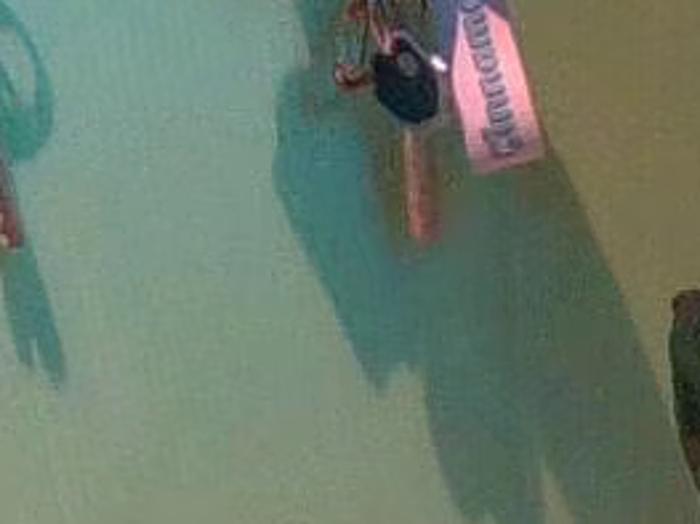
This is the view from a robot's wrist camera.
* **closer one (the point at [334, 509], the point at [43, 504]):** the point at [43, 504]
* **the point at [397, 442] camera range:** 26.7 cm
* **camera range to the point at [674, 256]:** 30.3 cm
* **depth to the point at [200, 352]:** 22.8 cm
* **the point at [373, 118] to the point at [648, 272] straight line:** 10.3 cm
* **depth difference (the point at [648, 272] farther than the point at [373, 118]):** 6.3 cm
